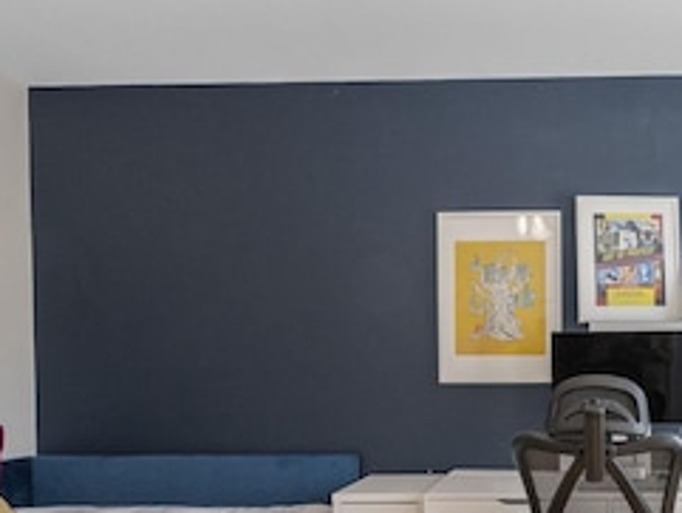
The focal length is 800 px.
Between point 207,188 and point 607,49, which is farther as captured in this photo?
point 207,188

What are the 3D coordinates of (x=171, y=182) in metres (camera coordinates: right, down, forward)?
(-0.72, -0.30, 4.13)

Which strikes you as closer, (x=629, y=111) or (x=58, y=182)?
(x=629, y=111)

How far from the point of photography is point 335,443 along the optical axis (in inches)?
147

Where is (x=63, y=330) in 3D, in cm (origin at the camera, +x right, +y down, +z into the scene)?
(-123, 38, 421)

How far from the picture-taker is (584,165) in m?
3.54

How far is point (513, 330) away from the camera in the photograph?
350cm

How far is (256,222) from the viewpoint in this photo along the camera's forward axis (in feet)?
13.1

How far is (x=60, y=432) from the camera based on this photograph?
13.6ft

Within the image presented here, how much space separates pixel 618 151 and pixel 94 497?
282 cm

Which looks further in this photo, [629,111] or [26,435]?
[26,435]

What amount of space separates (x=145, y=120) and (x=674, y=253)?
98.3 inches

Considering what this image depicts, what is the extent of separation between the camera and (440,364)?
3600 millimetres

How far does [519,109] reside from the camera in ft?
12.0

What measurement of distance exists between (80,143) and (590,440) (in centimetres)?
298

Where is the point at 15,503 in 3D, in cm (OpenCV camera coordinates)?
(-139, 112, 394)

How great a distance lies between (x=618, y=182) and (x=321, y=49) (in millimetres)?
1364

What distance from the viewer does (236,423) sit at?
3889 millimetres

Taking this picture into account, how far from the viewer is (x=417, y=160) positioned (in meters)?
3.79

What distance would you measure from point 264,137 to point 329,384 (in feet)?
3.83

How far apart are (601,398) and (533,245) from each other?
3.86ft
